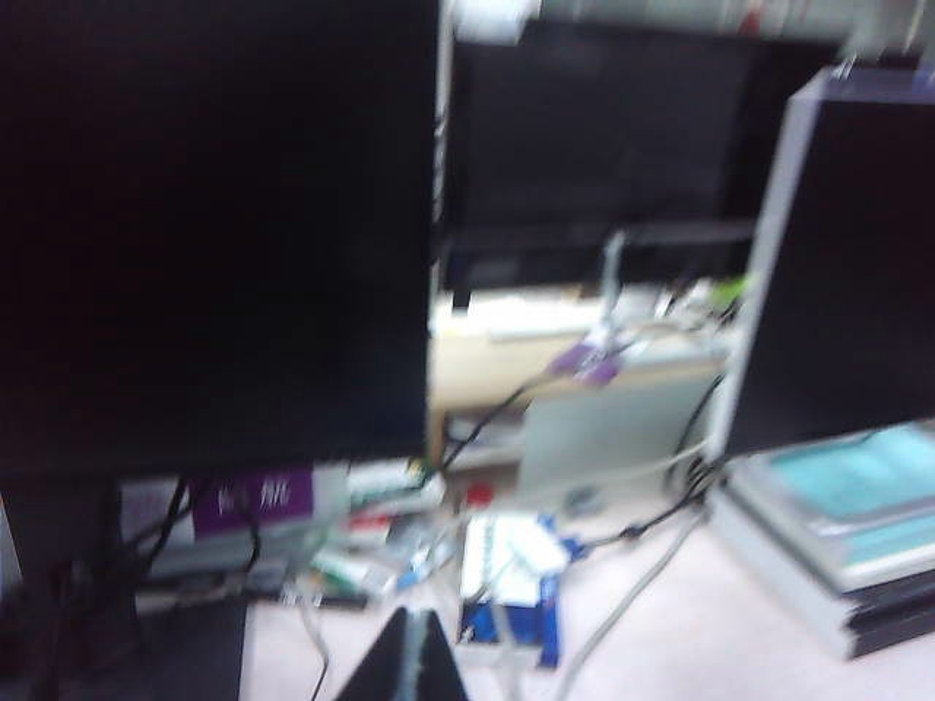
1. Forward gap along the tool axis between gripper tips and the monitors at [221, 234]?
~290mm
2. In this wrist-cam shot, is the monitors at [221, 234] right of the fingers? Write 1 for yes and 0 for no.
0
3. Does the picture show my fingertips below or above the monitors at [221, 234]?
below
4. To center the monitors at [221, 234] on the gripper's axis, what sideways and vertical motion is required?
138mm left and 43mm down
